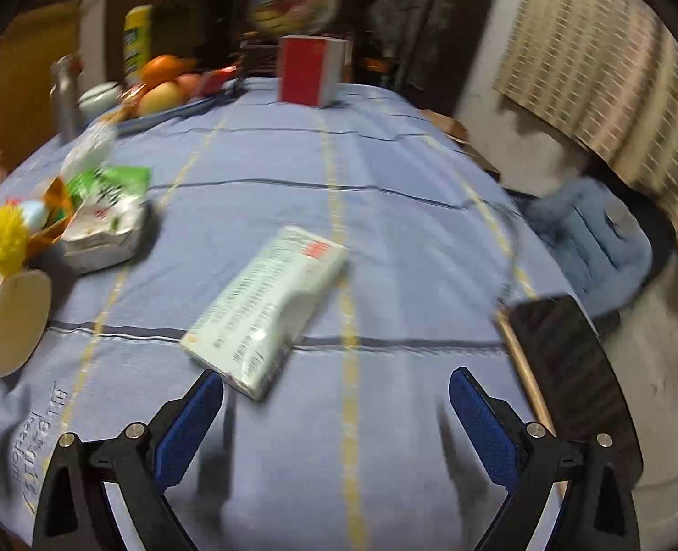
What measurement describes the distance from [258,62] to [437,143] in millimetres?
444

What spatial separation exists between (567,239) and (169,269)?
40.09 inches

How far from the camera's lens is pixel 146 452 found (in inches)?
2.12

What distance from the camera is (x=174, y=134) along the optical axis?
1.088 feet

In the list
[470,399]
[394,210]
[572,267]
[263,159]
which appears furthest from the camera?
[572,267]

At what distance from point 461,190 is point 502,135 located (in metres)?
1.243

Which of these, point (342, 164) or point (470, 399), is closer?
point (470, 399)

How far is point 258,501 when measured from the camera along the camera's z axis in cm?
8.6

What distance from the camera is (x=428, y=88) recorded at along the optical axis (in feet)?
4.613

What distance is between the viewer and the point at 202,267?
173mm

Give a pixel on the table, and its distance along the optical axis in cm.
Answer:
(405,237), 22.3 cm

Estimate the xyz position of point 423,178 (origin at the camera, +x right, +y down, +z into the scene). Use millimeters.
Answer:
(97, -113, 303)

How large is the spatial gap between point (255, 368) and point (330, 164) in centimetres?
24.2

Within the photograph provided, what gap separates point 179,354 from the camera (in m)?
0.130

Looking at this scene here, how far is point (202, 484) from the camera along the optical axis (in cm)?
8.7

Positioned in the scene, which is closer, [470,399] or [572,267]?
[470,399]

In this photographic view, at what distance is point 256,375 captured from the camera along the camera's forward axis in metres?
0.116

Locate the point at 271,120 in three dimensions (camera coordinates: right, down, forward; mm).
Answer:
(-104, -245, 388)

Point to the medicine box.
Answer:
(263, 310)
